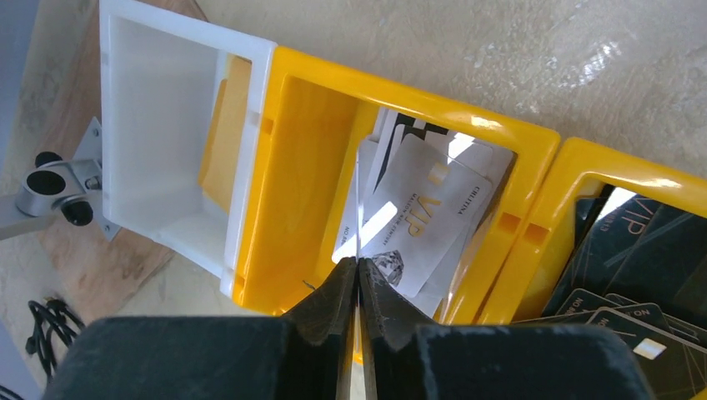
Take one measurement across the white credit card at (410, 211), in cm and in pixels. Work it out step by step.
Actual size ≈ 5.2 cm
Endpoints: (377, 187), (452, 242)
Size in pixels = sqrt((452 - 377)^2 + (242 - 187)^2) = 93 px
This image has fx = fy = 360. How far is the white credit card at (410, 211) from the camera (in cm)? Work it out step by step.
Depth = focal length * actual size / size in pixels = 360 * 5.2 / 93 = 20.1 cm
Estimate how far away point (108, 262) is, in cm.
42.0
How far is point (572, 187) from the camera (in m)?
0.118
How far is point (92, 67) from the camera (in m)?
0.354
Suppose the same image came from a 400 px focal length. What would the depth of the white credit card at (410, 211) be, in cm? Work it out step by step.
Depth = focal length * actual size / size in pixels = 400 * 5.2 / 93 = 22.4 cm
